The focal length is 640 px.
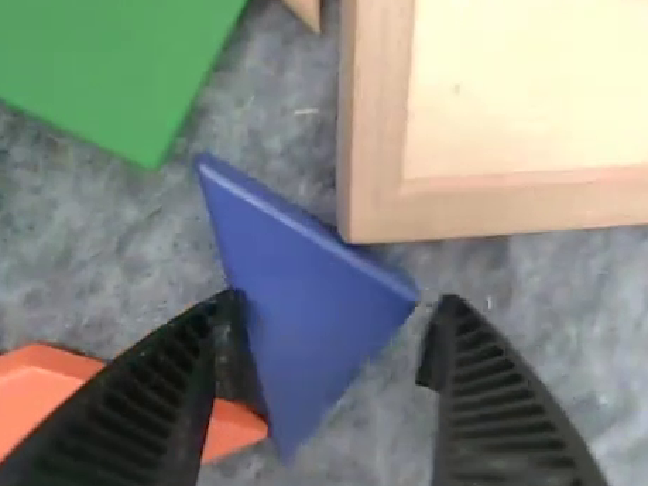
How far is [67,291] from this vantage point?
0.119m

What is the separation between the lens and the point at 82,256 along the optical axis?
4.64 inches

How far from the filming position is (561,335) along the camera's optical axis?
0.160m

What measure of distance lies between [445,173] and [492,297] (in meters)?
0.036

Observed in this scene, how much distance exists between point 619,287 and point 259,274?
0.090 m

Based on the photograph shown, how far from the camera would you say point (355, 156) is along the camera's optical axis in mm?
118

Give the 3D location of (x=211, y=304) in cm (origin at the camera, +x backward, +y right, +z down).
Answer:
(-11.9, -2.1, 1.1)

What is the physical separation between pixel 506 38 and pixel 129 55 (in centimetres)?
7.1

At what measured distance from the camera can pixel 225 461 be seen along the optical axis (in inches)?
5.72

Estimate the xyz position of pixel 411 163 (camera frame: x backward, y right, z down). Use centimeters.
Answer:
(-12.7, 1.7, -1.6)

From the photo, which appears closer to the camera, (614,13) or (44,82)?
(44,82)

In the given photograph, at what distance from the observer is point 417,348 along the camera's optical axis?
0.490ft

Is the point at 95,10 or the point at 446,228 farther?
the point at 446,228

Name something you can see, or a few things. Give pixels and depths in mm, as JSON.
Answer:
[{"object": "dark blue triangle", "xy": [300, 297], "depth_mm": 127}]

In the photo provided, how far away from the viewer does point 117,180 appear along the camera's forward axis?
0.114 metres

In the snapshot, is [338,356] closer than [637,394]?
Yes

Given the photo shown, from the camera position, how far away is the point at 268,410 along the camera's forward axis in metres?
0.137
